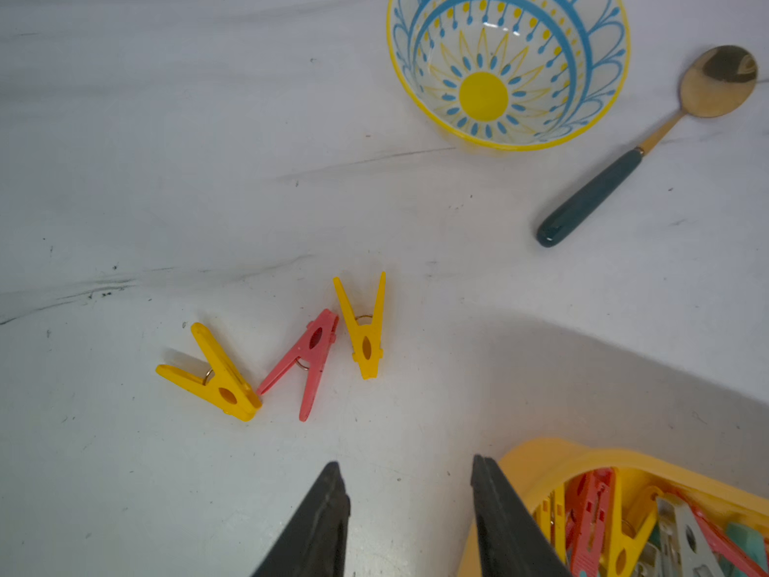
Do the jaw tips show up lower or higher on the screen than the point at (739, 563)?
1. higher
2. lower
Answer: 1
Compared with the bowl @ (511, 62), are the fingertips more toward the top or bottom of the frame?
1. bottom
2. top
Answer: 1
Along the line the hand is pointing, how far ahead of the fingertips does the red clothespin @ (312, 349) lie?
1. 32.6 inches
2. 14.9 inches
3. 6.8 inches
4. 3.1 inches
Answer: 4
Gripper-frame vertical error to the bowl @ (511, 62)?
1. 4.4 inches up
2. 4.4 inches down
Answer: 1
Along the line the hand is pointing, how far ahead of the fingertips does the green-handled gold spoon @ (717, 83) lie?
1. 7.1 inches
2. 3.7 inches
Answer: 1
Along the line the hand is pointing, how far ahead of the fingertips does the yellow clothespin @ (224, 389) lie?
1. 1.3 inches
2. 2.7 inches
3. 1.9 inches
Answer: 2
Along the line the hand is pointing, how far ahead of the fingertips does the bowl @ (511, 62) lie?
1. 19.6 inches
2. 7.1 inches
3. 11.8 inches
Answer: 2
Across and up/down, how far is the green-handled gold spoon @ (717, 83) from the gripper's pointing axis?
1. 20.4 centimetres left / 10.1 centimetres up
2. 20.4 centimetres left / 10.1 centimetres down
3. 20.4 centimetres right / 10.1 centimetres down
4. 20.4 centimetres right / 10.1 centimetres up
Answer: 4
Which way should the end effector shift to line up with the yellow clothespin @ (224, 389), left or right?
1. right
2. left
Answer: 2
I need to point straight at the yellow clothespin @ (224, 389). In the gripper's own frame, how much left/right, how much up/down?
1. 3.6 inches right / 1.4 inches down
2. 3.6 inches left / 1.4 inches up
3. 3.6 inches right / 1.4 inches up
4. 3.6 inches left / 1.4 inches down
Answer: 4
